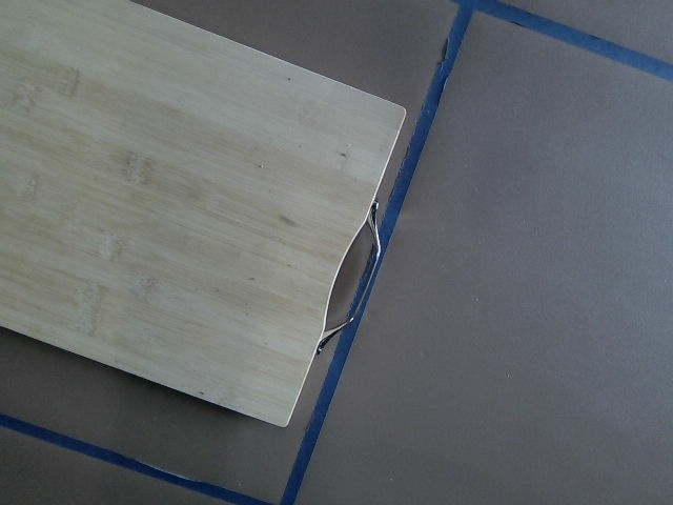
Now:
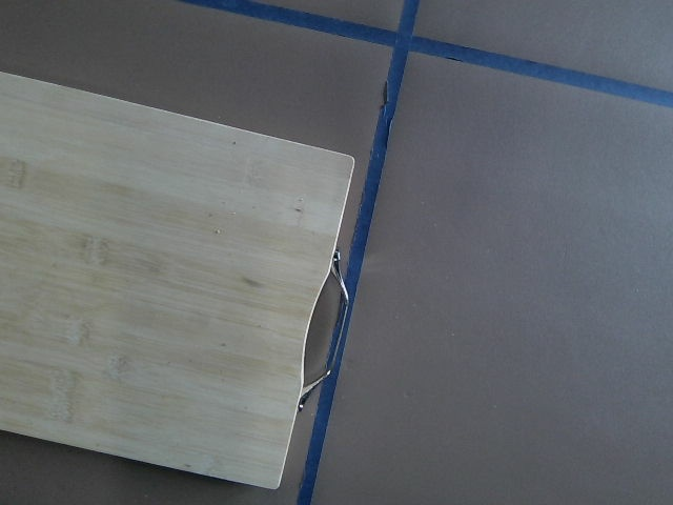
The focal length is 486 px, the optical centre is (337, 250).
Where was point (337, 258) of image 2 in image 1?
[374, 208]
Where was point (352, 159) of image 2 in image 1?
[404, 111]
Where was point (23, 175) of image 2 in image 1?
[76, 84]
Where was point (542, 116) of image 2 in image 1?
[597, 93]
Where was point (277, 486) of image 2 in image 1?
[285, 424]
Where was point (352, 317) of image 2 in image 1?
[381, 269]
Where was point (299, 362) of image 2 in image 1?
[323, 305]
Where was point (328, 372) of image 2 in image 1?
[350, 321]
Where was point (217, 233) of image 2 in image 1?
[260, 167]
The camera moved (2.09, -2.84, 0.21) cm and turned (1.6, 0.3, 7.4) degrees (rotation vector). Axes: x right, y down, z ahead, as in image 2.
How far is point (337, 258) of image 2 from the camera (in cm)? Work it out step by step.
In image 1: (374, 208)
Lens distortion: small
Corrected for the turn = (374, 208) rotated by (-1.6, -0.3, -7.4) degrees = (367, 217)
Disparity in y = 217 - 258 = -41 px
Pixels from centre = 217 - 250 = -33 px
Depth = (focal length * move down - pixels from centre * move ahead) / disparity = (486 * (-2.84) - (-33) * 0.21) / (-41) = (-1380.24 - (-6.93)) / (-41) = -1373.31 / (-41) = 33.5 cm
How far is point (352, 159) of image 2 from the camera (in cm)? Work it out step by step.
In image 1: (404, 111)
Lens distortion: small
Corrected for the turn = (404, 111) rotated by (-1.6, -0.3, -7.4) degrees = (383, 118)
Disparity in y = 118 - 159 = -41 px
Pixels from centre = 118 - 250 = -132 px
Depth = (focal length * move down - pixels from centre * move ahead) / disparity = (486 * (-2.84) - (-132) * 0.21) / (-41) = (-1380.24 - (-27.72)) / (-41) = -1352.52 / (-41) = 33.0 cm
